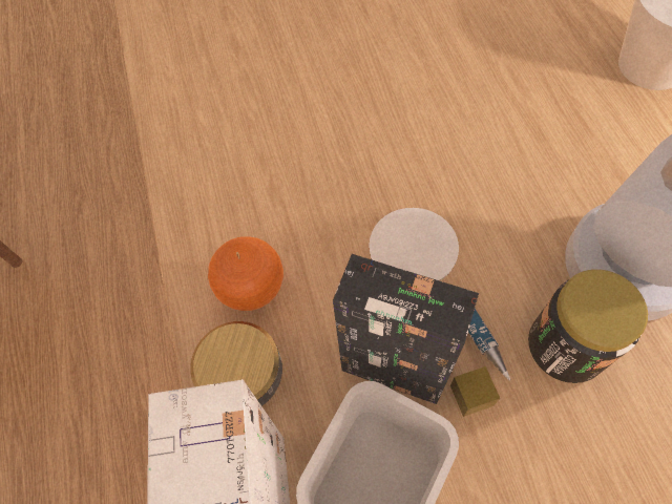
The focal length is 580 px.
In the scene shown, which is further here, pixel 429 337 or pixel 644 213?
pixel 644 213

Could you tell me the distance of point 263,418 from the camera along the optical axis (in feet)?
1.42

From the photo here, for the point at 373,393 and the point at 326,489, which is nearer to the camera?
the point at 373,393

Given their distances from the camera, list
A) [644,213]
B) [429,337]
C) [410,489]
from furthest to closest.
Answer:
[410,489]
[644,213]
[429,337]

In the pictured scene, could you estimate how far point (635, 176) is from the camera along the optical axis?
0.50m

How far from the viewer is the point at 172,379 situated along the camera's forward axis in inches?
51.05

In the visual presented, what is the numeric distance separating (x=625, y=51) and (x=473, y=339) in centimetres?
42.3

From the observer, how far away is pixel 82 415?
4.163 feet

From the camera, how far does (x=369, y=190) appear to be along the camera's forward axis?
2.218 ft

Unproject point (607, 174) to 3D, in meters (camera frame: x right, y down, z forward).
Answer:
(0.313, -0.089, 0.671)

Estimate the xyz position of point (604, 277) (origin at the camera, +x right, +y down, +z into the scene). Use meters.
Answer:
(0.229, 0.022, 0.497)

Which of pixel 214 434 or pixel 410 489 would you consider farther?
pixel 410 489

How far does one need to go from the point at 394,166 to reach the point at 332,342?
22.9 cm

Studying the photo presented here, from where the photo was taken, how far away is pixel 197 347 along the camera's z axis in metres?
0.56

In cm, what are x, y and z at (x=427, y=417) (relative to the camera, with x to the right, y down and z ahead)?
(7.4, 13.2, 46.6)

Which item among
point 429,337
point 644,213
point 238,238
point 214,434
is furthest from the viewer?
point 238,238

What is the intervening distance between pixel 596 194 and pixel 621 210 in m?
0.18

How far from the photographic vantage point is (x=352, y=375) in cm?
57.6

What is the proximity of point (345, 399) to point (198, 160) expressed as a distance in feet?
1.22

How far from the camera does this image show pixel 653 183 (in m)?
0.48

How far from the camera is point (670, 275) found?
1.639ft

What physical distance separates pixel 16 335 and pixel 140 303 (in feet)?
0.96

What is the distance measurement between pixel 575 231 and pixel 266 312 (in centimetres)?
33.3
